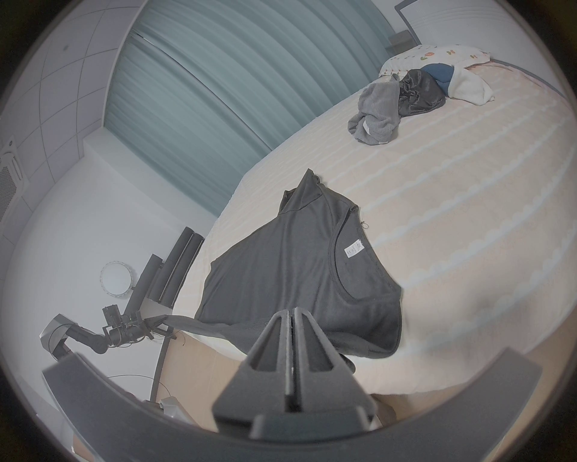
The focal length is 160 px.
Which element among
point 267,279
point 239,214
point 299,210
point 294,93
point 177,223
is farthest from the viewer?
point 177,223

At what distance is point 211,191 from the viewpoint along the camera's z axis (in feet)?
6.93

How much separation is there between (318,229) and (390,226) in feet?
0.48

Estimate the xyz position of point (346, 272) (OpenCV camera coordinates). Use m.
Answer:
(0.093, 0.066, 0.235)

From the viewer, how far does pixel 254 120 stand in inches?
52.09

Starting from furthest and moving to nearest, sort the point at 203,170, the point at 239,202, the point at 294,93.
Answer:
the point at 203,170, the point at 294,93, the point at 239,202

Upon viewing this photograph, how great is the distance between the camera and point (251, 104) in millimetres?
1207

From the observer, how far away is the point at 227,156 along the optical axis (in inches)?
64.80

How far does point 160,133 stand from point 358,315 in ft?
8.15

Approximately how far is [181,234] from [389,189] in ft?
8.36

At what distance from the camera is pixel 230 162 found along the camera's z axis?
5.621ft

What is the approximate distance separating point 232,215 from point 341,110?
0.93 m

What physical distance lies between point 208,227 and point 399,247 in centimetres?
273.9

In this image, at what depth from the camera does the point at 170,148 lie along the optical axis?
1569 millimetres

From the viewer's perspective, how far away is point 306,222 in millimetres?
375

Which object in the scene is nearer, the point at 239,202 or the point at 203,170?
the point at 239,202

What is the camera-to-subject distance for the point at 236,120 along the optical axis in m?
1.32

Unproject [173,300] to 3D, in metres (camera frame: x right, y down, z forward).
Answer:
(-1.544, 0.940, 1.687)

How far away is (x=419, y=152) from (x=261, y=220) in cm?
51.7

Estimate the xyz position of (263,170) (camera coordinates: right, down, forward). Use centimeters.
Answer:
(-18.0, -44.4, 109.7)

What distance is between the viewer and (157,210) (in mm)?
1884

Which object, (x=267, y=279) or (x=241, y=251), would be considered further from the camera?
(x=241, y=251)

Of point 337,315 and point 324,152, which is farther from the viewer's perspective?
point 324,152
